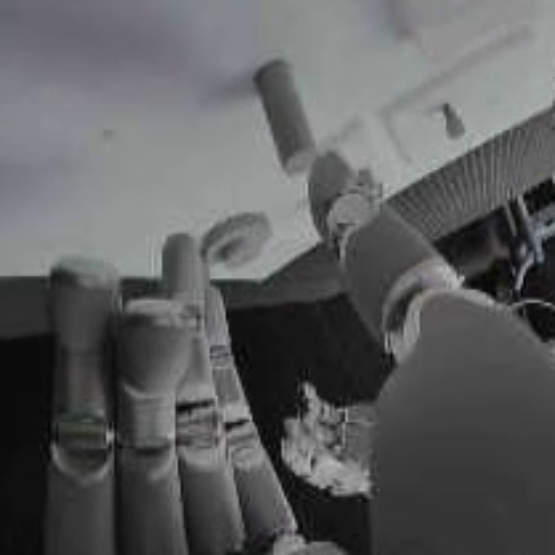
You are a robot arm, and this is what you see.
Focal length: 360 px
Q: How far does the surface at x=455, y=144 lie from the point of view of this shot?
A: 310 mm.
Q: Compare the surface at x=78, y=107 with the surface at x=404, y=25: which one is closer to the camera?
A: The surface at x=78, y=107.
Q: Taking 300 mm as the threshold, is the surface at x=330, y=33 beyond it from the camera?
A: Nope.
Q: Camera distance of the surface at x=59, y=19?
A: 88 mm.
Q: Which one is farther, camera-wise: the surface at x=359, y=155 or the surface at x=410, y=57?
A: The surface at x=359, y=155.
